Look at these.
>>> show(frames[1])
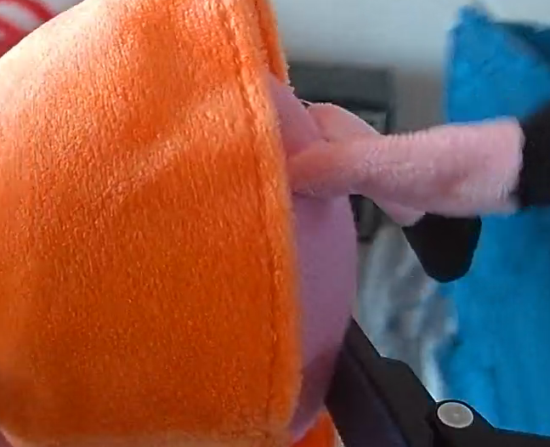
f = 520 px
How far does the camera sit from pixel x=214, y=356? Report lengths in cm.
9.0 centimeters

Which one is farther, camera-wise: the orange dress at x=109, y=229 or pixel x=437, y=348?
Pixel x=437, y=348

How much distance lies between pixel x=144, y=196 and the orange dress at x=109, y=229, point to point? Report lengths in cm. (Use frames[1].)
0.9 centimeters

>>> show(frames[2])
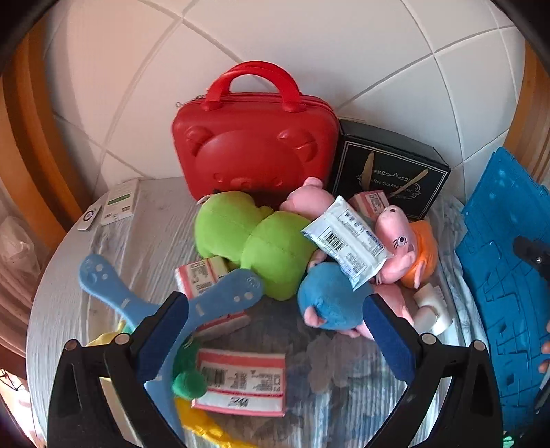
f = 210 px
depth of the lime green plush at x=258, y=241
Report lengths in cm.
28.8 centimeters

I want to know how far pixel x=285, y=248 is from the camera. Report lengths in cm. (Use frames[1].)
8.9 centimeters

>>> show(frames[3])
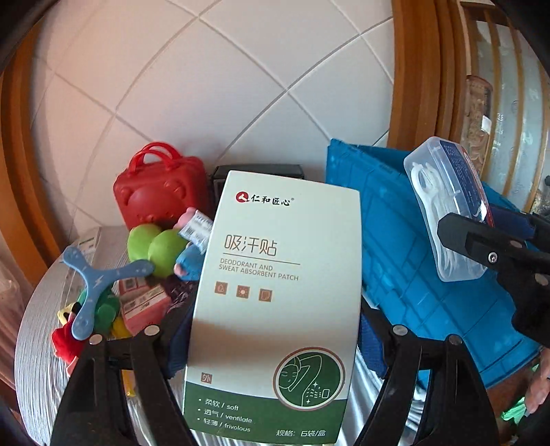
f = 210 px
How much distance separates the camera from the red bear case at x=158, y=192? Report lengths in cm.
50.1 centimeters

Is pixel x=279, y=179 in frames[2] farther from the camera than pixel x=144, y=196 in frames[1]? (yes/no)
Yes

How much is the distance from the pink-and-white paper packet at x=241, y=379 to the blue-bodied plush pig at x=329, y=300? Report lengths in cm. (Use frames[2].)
14.7 centimeters

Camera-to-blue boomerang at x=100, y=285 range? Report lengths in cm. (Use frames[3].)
31.8 centimeters

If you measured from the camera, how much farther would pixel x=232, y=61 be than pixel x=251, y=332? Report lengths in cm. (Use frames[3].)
40.5 centimeters

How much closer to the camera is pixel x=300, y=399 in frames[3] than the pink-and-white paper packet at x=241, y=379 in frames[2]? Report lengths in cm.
13.6 centimeters

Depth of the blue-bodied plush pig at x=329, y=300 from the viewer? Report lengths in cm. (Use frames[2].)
24.5 centimeters

